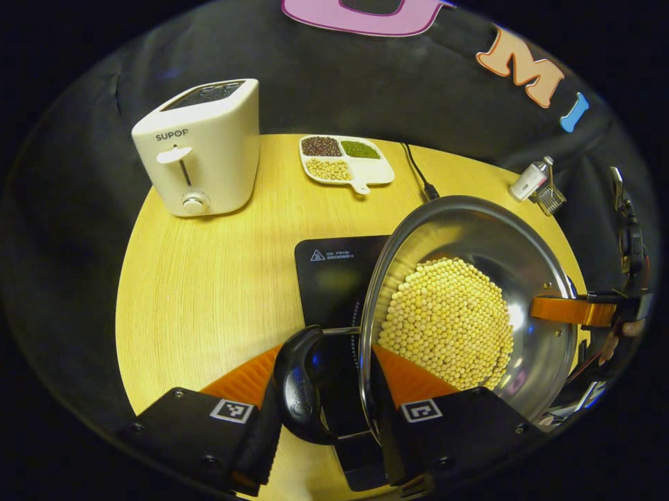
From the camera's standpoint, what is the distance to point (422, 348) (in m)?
0.15

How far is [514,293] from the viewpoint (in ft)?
0.58

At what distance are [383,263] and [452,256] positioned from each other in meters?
0.11

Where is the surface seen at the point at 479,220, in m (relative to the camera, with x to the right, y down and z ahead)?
(0.123, -0.029, 0.160)

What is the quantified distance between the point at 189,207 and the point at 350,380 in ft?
0.76

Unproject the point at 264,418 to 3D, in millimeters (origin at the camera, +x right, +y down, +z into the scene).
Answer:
(-25, 71, 57)

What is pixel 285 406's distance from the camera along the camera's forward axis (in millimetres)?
78

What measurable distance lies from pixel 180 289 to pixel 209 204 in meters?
0.10

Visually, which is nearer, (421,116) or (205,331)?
(205,331)

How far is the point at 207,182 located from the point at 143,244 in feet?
0.39

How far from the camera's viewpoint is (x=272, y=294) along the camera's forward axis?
0.620ft

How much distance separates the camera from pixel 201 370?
138 mm

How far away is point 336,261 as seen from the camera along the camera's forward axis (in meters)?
0.20

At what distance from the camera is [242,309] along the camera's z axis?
0.578 ft

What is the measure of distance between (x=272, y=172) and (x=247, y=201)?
0.07 m

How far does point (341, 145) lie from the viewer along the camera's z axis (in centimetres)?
31.4

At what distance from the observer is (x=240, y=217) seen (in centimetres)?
22.6

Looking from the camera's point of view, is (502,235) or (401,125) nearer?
(502,235)

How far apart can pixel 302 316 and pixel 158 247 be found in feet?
0.59

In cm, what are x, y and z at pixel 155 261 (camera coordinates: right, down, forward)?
(-19.0, 1.2, 18.1)

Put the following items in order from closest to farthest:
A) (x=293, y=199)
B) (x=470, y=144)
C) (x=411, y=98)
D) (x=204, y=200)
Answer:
(x=204, y=200)
(x=293, y=199)
(x=411, y=98)
(x=470, y=144)

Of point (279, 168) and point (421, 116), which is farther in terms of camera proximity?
point (421, 116)

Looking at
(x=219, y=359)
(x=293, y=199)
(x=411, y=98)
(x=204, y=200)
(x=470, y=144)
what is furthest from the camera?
(x=470, y=144)
